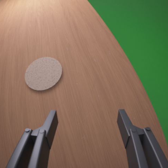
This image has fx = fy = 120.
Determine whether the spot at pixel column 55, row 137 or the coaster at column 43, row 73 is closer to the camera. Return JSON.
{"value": "spot at pixel column 55, row 137"}
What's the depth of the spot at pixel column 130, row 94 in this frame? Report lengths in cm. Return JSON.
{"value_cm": 27.9}
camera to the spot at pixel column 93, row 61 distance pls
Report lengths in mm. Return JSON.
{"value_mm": 324}
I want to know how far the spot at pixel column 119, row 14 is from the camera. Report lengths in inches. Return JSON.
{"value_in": 69.0}
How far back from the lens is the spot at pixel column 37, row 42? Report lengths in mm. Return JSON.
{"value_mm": 363}
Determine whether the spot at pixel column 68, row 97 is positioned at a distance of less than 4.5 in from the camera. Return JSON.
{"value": false}
